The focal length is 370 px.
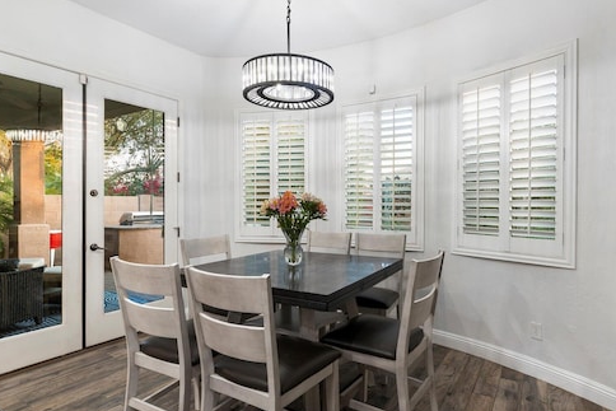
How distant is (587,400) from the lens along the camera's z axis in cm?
234

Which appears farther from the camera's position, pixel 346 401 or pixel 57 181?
pixel 57 181

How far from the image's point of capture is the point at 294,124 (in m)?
4.21

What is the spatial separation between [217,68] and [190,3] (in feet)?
3.89

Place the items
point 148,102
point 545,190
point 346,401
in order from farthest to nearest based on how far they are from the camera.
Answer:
1. point 148,102
2. point 545,190
3. point 346,401

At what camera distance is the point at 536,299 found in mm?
2681

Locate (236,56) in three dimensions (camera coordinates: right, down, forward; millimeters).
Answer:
(-820, -1727, 4413)

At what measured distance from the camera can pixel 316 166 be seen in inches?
162

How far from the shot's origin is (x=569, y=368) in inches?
98.0

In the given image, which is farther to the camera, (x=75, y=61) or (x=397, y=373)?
(x=75, y=61)

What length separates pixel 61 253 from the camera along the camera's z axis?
10.8 ft

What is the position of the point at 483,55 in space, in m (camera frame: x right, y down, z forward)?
(1.45, -1.24, 3.00)

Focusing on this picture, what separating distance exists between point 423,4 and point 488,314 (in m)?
2.66

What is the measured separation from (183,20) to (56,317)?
2.86 metres

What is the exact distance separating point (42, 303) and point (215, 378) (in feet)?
7.40

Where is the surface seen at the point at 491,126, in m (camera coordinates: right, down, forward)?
(1.49, -0.63, 2.92)

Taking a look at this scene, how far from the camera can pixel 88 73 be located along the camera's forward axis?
11.3 feet

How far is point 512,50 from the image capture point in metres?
2.81

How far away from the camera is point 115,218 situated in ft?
12.0

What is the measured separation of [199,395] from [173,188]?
2.36 m

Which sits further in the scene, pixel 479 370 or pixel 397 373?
pixel 479 370

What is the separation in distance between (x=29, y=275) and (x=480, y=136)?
12.4 feet

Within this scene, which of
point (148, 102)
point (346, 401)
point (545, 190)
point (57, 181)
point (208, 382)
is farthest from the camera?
point (148, 102)
